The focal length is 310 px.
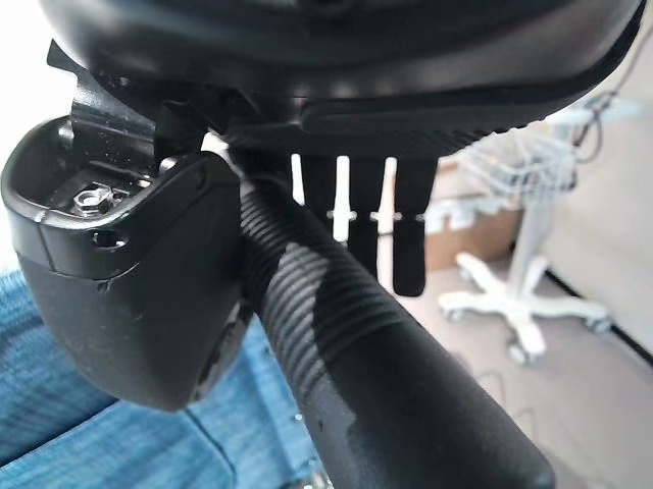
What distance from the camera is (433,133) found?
7.3cm

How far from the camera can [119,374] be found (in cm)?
7.4

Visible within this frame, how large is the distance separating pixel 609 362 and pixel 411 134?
3.751 feet

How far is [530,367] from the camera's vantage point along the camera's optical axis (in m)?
0.877

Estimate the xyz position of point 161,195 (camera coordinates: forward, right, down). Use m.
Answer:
(0.060, -0.032, -0.012)

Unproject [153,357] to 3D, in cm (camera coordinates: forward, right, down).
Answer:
(7.3, -4.1, 2.4)

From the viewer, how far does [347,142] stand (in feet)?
0.265

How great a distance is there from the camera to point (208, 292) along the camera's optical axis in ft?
0.253

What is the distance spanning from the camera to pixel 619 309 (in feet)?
2.917

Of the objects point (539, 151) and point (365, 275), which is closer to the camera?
point (365, 275)

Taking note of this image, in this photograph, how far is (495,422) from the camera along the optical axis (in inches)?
2.10

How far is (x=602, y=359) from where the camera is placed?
2.827 ft

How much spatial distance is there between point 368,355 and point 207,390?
57mm

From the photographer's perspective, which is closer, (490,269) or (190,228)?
(190,228)

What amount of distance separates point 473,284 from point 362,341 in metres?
1.230

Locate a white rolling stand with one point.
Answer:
(531, 295)

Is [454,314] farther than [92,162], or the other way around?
[454,314]

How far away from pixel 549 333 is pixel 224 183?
1.159 metres
